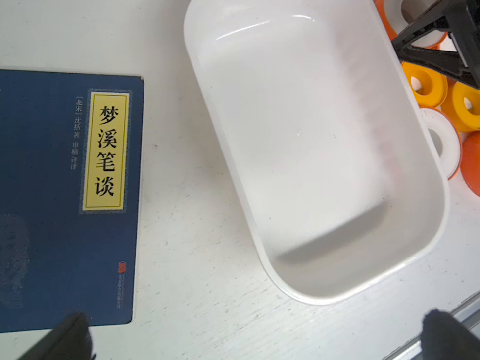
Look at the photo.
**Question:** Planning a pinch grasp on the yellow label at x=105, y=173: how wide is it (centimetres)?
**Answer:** 3.0cm

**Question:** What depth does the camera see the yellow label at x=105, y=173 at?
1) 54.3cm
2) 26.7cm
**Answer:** 2

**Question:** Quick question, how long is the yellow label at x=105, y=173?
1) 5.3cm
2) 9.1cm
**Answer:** 2

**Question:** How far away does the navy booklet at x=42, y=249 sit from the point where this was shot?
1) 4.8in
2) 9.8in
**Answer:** 2

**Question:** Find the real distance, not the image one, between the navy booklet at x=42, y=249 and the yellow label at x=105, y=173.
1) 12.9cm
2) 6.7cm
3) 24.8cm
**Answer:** 2

